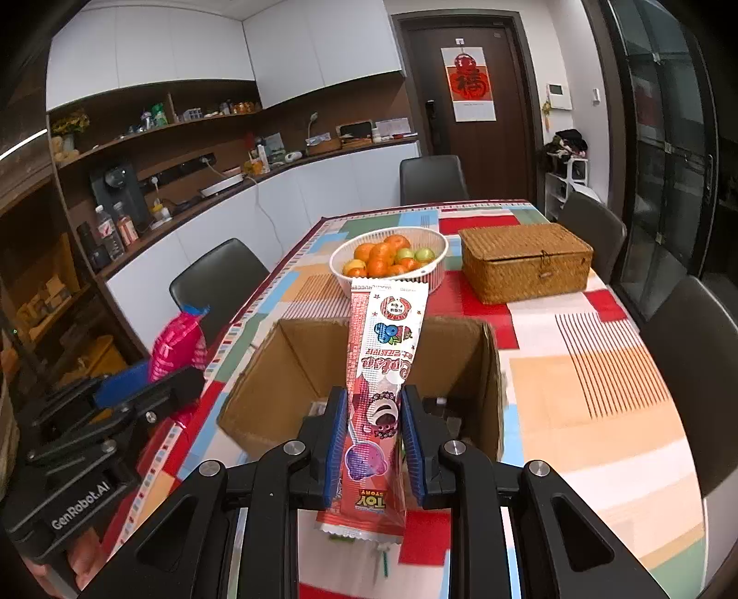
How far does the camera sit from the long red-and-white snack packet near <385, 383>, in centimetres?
11.9 cm

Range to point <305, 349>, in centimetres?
33.5 cm

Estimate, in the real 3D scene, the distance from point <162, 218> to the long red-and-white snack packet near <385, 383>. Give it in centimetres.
155.2 cm

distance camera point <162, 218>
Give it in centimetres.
109.4 cm

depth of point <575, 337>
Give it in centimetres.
38.8 cm

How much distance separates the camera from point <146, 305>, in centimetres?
81.1 cm

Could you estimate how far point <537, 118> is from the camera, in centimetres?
147.0 cm

